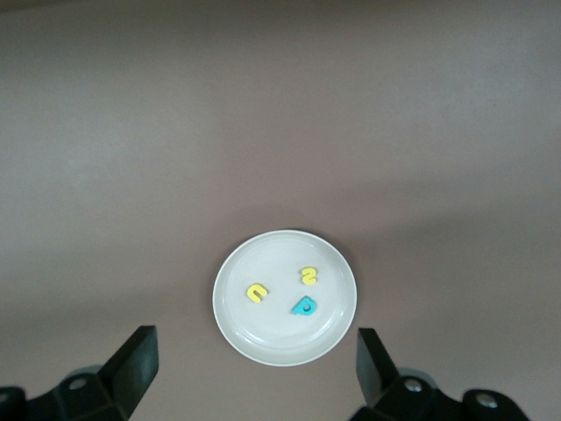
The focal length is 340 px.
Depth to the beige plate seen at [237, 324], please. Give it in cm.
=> About 48.4 cm.
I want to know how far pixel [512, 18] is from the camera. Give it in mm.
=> About 441 mm.
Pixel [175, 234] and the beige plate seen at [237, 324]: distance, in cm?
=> About 15.6 cm.
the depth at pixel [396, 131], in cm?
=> About 45.9 cm.
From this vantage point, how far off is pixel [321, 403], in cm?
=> About 52.0 cm.
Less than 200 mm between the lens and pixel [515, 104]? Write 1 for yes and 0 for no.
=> 0
